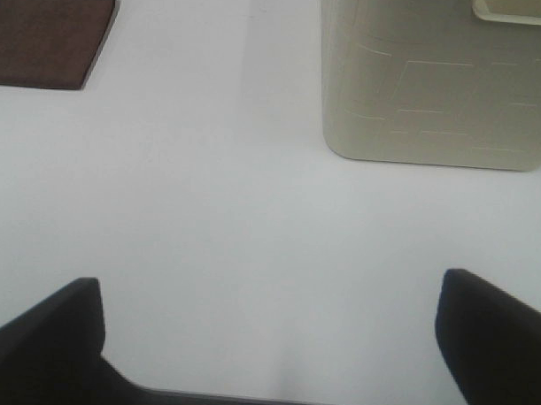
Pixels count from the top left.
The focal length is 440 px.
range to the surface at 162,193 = 39.7 cm.
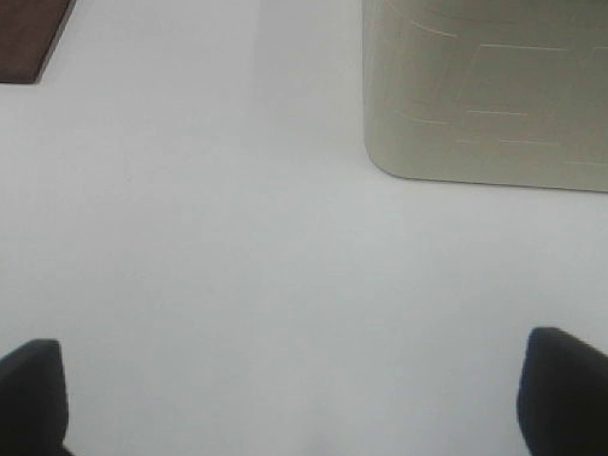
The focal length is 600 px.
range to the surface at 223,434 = 32.4 cm.
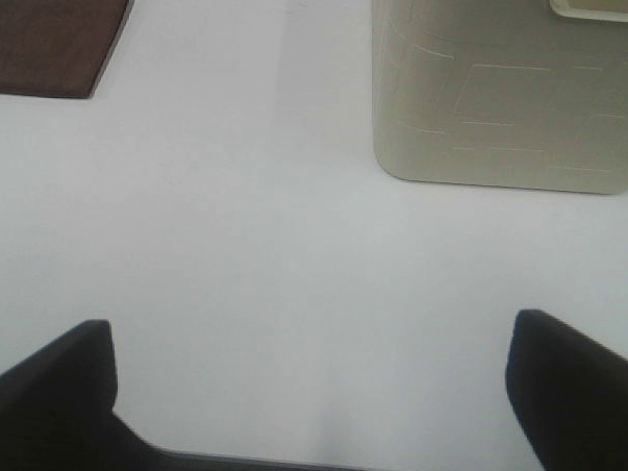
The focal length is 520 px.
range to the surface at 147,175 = 41.9 cm.
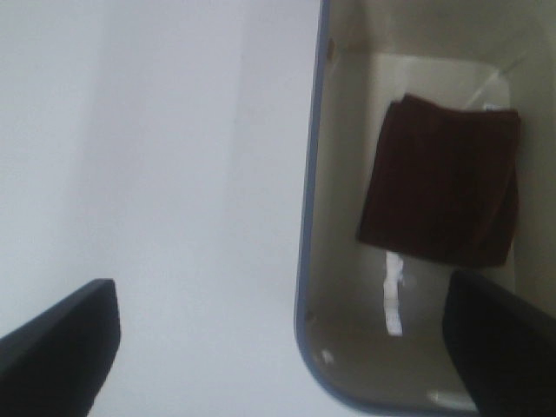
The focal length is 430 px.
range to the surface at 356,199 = 46.1 cm.
